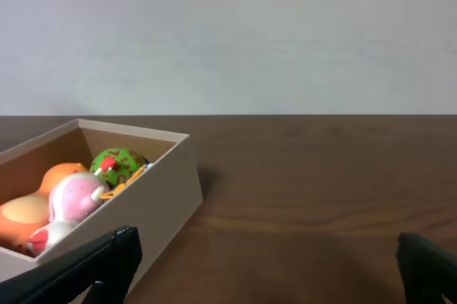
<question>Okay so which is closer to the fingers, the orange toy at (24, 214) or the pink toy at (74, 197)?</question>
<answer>pink toy</answer>
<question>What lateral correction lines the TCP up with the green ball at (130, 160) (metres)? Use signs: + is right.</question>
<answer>-0.168</answer>
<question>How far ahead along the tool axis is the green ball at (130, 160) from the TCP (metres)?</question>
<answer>0.226</answer>
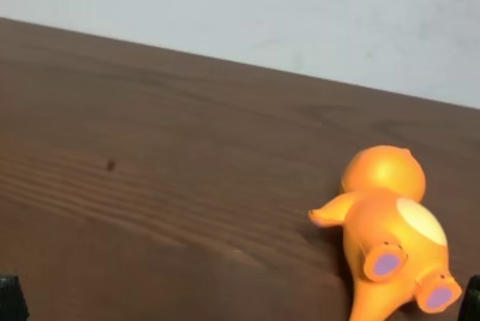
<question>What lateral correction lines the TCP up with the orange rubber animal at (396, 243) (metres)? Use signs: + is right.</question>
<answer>0.095</answer>
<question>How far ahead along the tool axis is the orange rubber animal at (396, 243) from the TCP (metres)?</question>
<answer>0.143</answer>
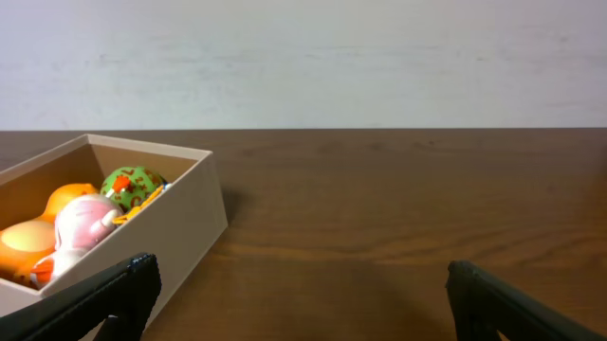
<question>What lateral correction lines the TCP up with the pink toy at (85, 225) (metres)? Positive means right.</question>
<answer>-0.189</answer>
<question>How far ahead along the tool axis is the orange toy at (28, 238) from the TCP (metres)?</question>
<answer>0.151</answer>
